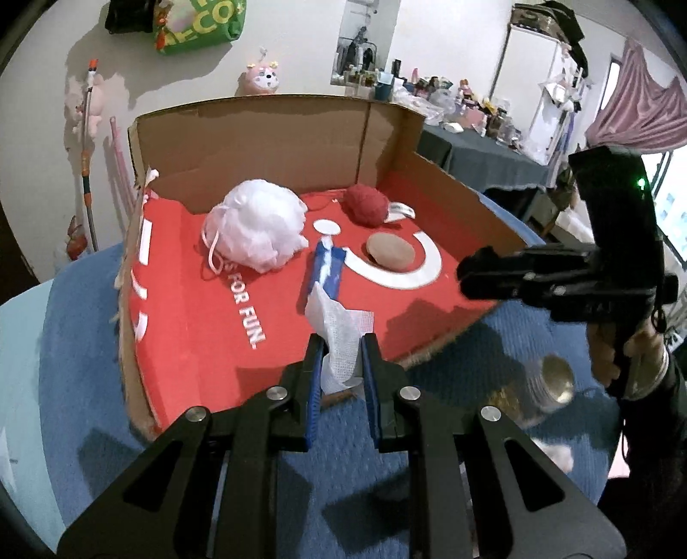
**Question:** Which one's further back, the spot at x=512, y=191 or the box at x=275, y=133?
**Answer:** the spot at x=512, y=191

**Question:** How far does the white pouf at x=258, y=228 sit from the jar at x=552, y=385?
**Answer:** 24.3 cm

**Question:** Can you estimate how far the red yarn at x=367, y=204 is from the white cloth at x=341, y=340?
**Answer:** 22.7 cm

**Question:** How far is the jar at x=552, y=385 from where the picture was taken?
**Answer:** 11.6 cm

